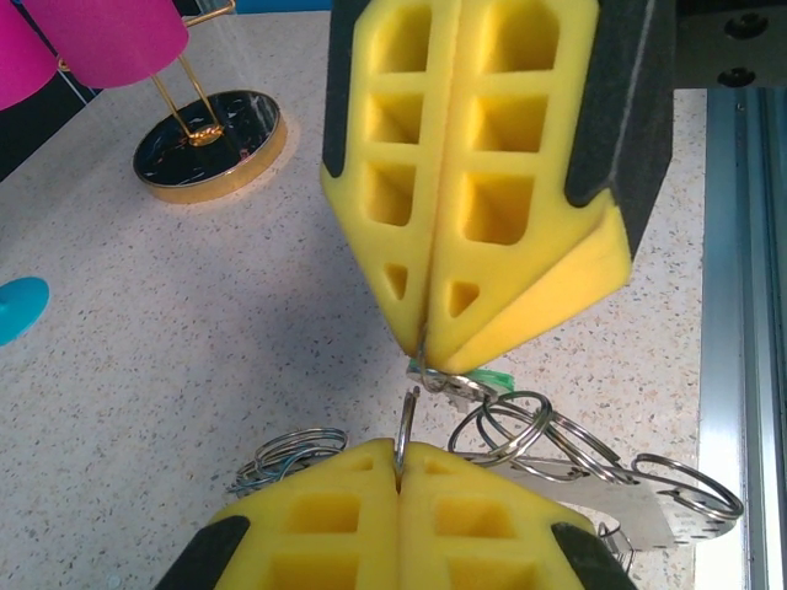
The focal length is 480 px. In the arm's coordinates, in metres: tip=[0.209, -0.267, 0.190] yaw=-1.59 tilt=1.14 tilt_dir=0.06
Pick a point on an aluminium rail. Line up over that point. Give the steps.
Aluminium rail: at (738, 307)
Going straight down, the gripper lands at: (468, 586)
Gap right in the picture ≈ 0.176 m
Gap up in the picture ≈ 0.143 m
Picture right, in the arm's axes = (cos(yaw), sin(yaw)) = (cos(-1.59), sin(-1.59)) = (-0.019, -1.000)
Picture up, in the arm's axes = (-sin(yaw), cos(yaw)) = (1.000, -0.019)
Move = gap right × picture right + gap up × picture up = 0.176 × (-0.019, -1.000) + 0.143 × (1.000, -0.019) = (0.140, -0.179) m
Goal = tip + move = (0.209, -0.267) + (0.140, -0.179) = (0.349, -0.446) m
Length of the move = √(0.140² + (-0.179)²) = 0.227 m
Lined up already (within 0.02 m)? 0.227 ≥ 0.02, so no
